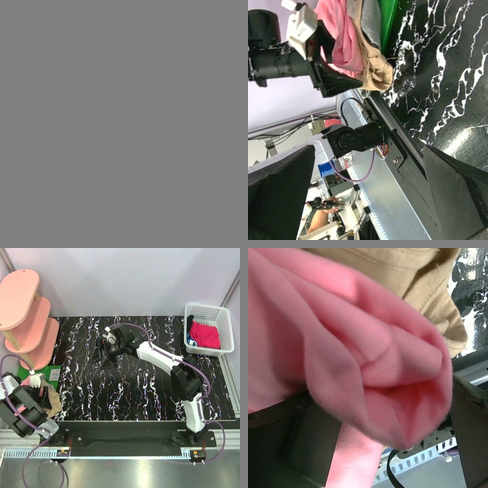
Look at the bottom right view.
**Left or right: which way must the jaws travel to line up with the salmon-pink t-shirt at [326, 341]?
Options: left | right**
left

